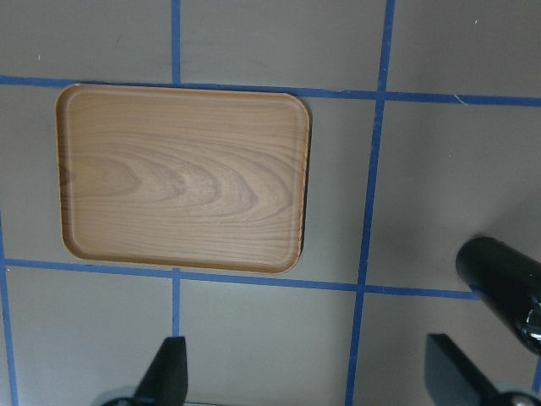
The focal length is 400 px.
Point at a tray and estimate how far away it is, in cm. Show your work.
Pixel: (179, 177)
Edges: (59, 172), (304, 184)
Size in pixels = √((304 - 59)² + (184 - 172)²) = 245 px
True size ≈ 30.7 cm
Depth = focal length × true size / size in pixels = 400 × 30.7 / 245 = 50.1 cm
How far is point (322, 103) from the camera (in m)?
0.463
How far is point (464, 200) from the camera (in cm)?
47.6
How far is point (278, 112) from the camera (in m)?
0.467
